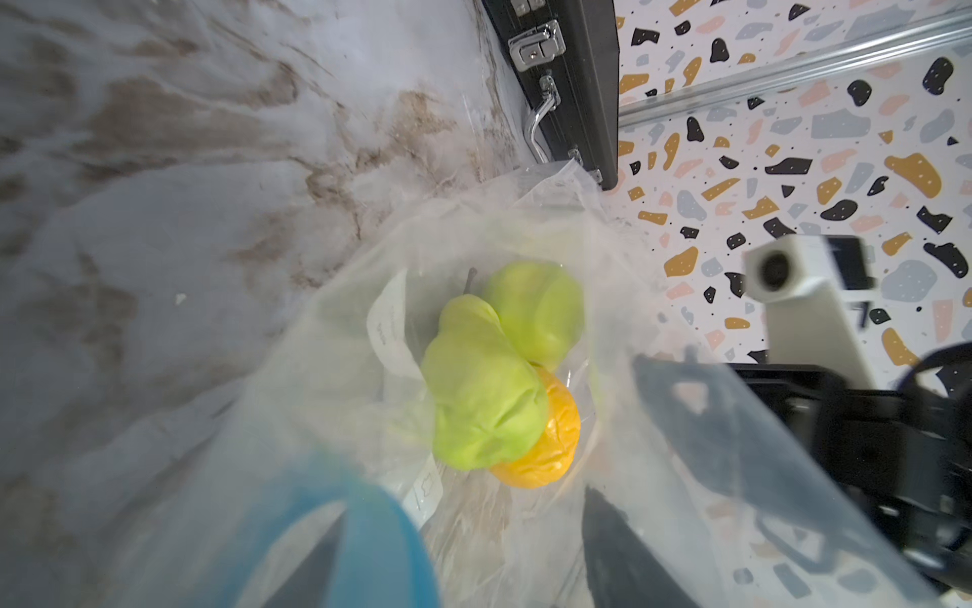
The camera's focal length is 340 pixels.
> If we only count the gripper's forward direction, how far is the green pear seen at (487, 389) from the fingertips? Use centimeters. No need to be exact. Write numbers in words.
six centimetres
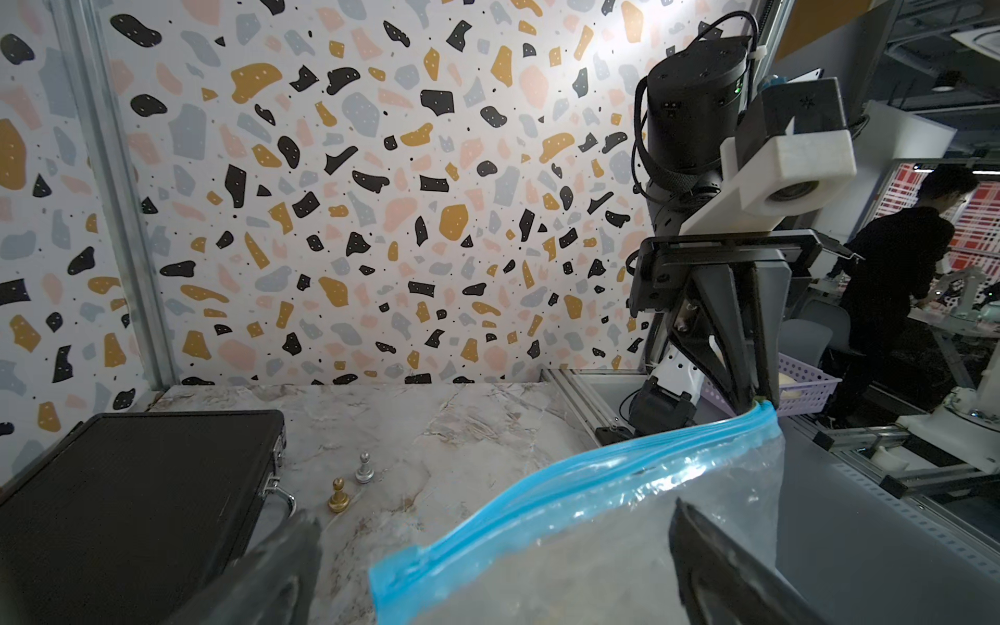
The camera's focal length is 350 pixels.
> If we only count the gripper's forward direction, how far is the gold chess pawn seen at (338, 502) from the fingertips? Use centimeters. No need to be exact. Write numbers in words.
twenty-three centimetres
